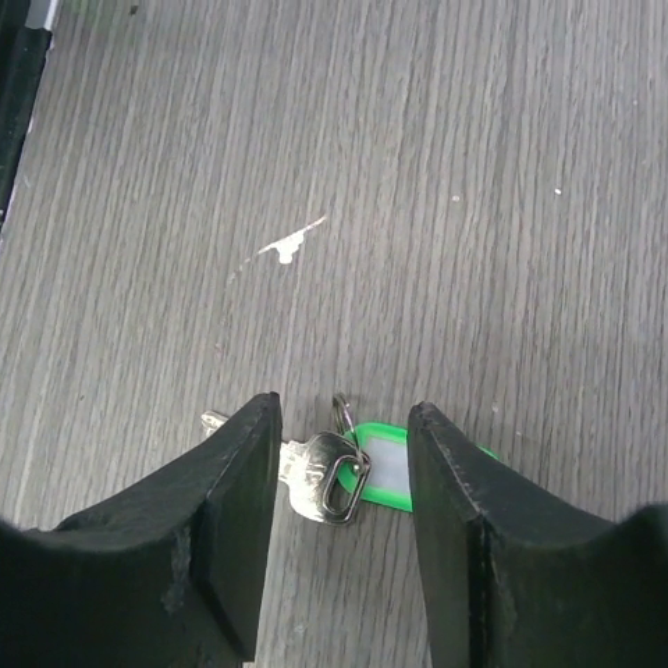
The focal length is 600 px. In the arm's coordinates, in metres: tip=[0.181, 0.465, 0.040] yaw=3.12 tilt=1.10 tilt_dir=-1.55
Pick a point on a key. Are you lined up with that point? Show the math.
Key: at (316, 475)
Going straight down, the gripper lands at: (349, 423)
Offset right in the picture ≈ -0.009 m
Offset up in the picture ≈ -0.015 m
Picture right, in the arm's axes = (cos(yaw), sin(yaw)) = (cos(3.12), sin(3.12)) = (-1.000, 0.022)
Picture up, in the arm's axes = (-sin(yaw), cos(yaw)) = (-0.022, -1.000)
Move = offset right × picture right + offset up × picture up = -0.009 × (-1.000, 0.022) + (-0.015) × (-0.022, -1.000) = (0.009, 0.015) m
Target = tip + move = (0.181, 0.465) + (0.009, 0.015) = (0.190, 0.480) m
Length of the move = √(0.009² + 0.015²) = 0.017 m
Lined up (within 0.02 m)? 0.017 < 0.02, so yes
